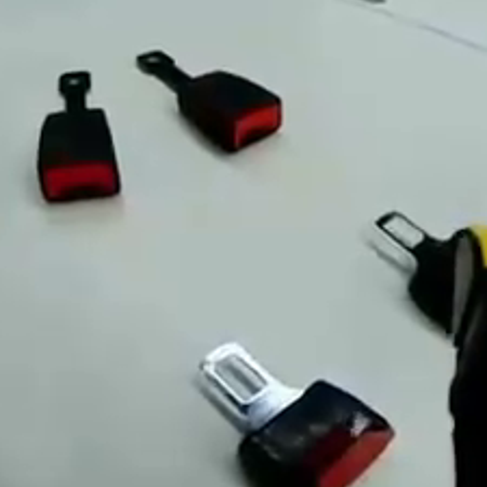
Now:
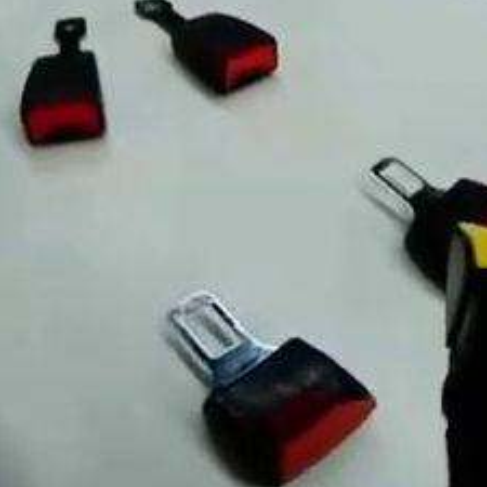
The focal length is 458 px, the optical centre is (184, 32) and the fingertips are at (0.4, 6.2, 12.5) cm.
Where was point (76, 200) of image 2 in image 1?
[95, 258]
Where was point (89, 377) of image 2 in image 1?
[125, 427]
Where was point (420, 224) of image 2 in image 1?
[423, 271]
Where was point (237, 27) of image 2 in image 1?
[241, 85]
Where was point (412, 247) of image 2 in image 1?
[416, 295]
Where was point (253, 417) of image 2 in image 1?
[288, 455]
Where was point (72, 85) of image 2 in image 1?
[85, 144]
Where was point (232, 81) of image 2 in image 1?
[240, 139]
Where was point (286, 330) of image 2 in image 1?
[310, 373]
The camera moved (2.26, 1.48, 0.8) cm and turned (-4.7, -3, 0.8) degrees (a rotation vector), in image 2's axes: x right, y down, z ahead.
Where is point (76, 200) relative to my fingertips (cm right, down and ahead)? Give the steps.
Same point in image 1: (95, 258)
Lens distortion: large, but it has little effect on this depth
Corrected for the turn = (95, 258) rotated by (4.7, 3, -0.8) degrees = (125, 212)
Disparity in x = 125 - 76 = 49 px
Pixels from centre = 125 - 184 = -59 px
Depth = (focal length × move right - pixels from centre × move ahead) / disparity = (458 × 2.26 - (-59) × 0.8) / 49 = (1035.08 - (-47.2)) / 49 = 1082.28 / 49 = 22.1 cm
Right of the camera ≈ -5.6 cm
Down from the camera ≈ 8.7 cm
From the fingertips = (right, down, depth) - fingertips = (-5.6, 8.7, 22.1) - (0.4, 6.2, 12.5) = (-6.0, 2.5, 9.6) cm
If I closed now, would that point be between the fingertips? no
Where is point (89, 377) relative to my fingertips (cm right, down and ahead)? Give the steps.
Same point in image 1: (125, 427)
Lens distortion: too large to triangulate
Estimated depth ≈ 14.1 cm
Right of the camera ≈ -3.8 cm
Down from the camera ≈ 13.7 cm
From the fingertips = (right, down, depth) - fingertips = (-3.8, 13.7, 14.1) - (0.4, 6.2, 12.5) = (-4.2, 7.5, 1.6) cm
If I closed now, would that point be between the fingertips? no
